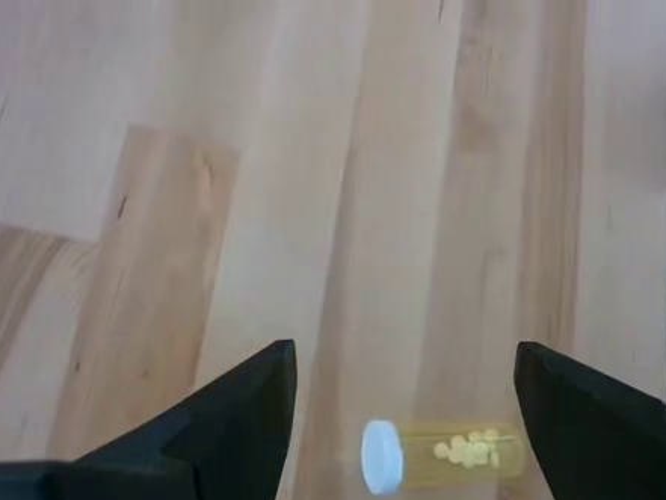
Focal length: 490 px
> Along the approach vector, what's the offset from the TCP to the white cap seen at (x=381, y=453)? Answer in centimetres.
5.3 centimetres
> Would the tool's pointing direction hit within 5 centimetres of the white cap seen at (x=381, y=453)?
Nope
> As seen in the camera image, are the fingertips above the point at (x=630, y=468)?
Yep
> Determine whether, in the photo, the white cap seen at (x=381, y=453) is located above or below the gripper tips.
Below
